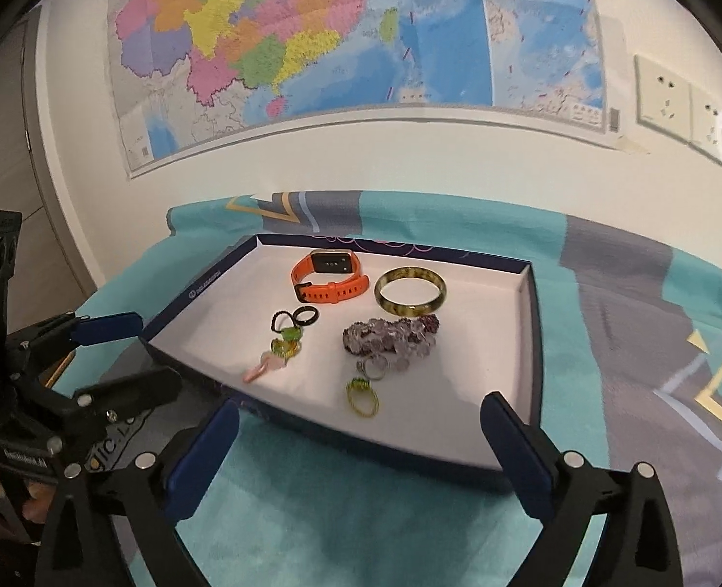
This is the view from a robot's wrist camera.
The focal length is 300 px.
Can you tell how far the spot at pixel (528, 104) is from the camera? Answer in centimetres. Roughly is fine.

24 cm.

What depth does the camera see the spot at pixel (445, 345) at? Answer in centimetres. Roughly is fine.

21 cm.

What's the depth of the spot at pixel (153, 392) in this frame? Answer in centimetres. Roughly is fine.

10 cm.

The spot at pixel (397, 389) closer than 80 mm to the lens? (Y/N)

N.

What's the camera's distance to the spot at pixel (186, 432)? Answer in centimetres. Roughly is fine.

8 cm.

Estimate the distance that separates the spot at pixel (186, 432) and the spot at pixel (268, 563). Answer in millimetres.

94 mm.

